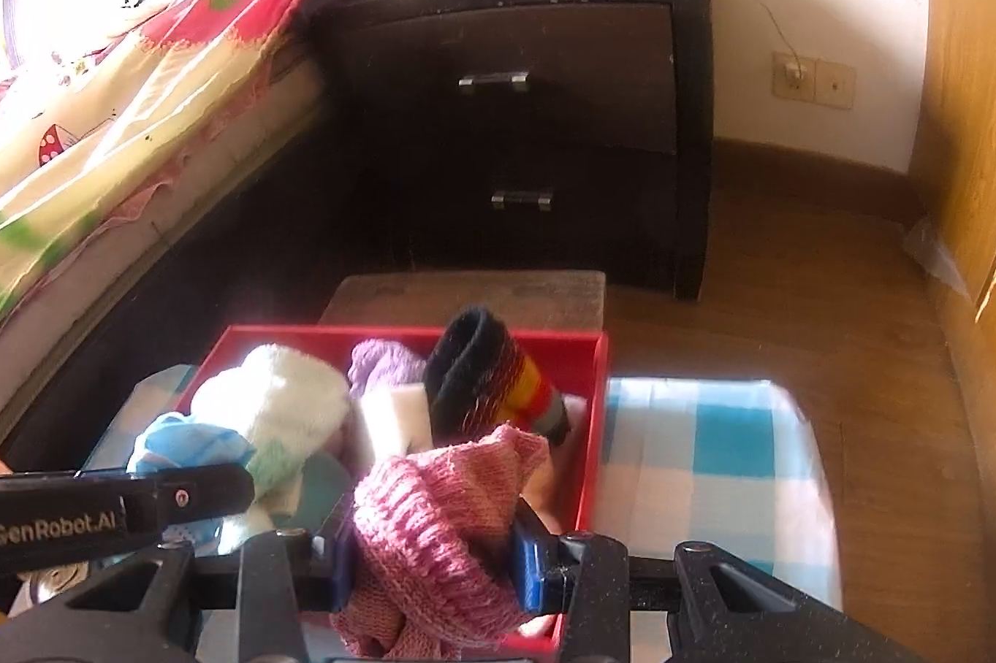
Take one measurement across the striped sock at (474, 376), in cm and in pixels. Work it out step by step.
Real size: about 6.7 cm
Edges: (422, 375), (545, 378)
Size in pixels = sqrt((545 - 422)^2 + (378 - 375)^2) = 123 px
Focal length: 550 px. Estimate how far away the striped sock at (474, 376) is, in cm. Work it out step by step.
Distance = focal length * real size / size in pixels = 550 * 6.7 / 123 = 30.0 cm
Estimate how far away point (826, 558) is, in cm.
23.9
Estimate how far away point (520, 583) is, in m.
0.100
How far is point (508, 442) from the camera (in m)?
0.126
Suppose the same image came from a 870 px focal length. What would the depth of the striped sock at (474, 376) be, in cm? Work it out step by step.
Distance = focal length * real size / size in pixels = 870 * 6.7 / 123 = 47.4 cm
